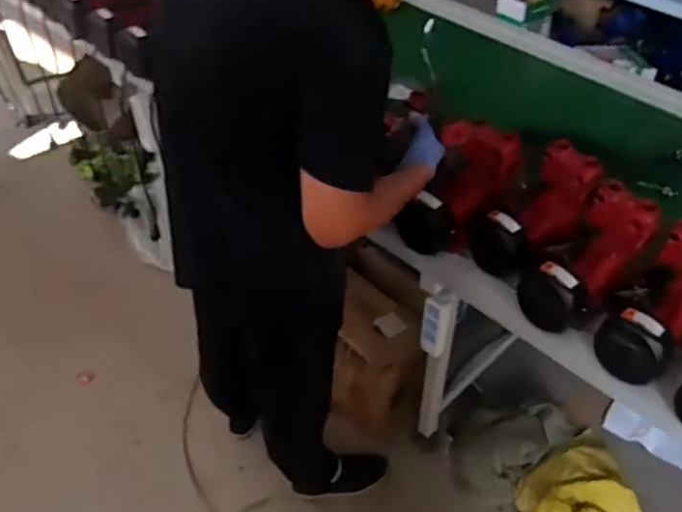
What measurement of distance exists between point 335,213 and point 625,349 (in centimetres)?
52.7

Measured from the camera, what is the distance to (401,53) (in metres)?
2.001

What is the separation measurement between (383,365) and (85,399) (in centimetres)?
96.4

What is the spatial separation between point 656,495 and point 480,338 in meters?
0.785

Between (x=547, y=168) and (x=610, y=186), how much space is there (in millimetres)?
146

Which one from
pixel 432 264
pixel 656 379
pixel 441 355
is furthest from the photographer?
pixel 441 355

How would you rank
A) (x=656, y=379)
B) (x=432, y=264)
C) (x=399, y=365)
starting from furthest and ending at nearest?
(x=399, y=365), (x=432, y=264), (x=656, y=379)

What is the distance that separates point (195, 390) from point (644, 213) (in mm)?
1266

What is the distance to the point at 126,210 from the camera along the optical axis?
228.6 centimetres

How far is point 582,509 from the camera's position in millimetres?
1411

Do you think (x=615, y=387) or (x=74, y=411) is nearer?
(x=615, y=387)

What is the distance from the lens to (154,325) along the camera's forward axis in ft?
7.551

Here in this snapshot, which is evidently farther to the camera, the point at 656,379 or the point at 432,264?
the point at 432,264

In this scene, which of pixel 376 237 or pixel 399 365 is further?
pixel 399 365

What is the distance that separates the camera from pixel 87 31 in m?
1.789

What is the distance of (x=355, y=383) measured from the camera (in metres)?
1.587

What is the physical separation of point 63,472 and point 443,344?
1106mm

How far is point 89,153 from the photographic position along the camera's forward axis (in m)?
2.390

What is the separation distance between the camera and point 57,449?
5.929 feet

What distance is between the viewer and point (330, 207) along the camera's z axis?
2.768 feet

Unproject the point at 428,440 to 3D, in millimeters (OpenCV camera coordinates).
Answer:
(246, 514, 1633)

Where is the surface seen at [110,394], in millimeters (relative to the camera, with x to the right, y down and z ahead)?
(-680, 425, 1959)

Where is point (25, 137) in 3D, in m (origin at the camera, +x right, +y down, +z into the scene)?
(-1.212, -0.458, 2.653)
